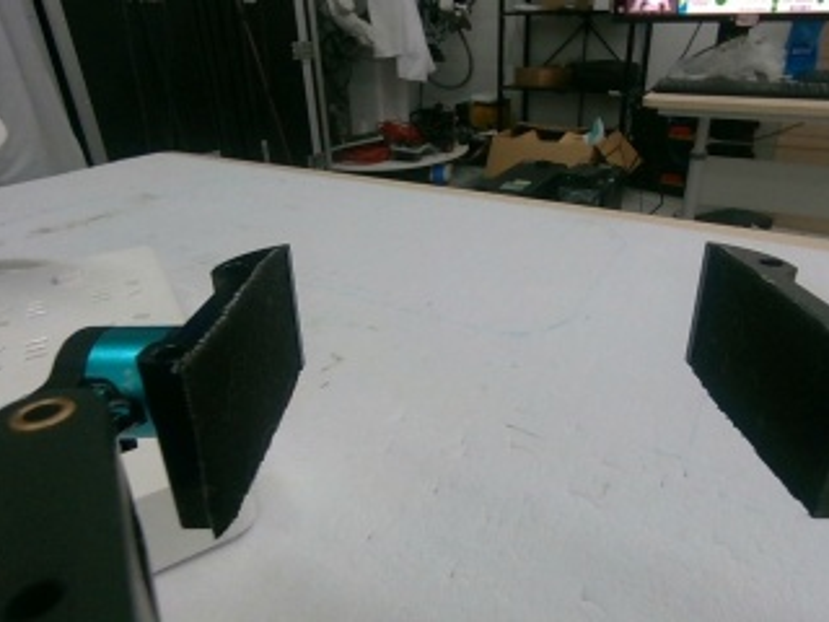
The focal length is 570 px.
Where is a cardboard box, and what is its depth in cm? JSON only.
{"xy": [529, 143], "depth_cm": 249.0}
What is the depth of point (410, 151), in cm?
283.2
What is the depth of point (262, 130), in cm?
243.8
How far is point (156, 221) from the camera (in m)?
0.46
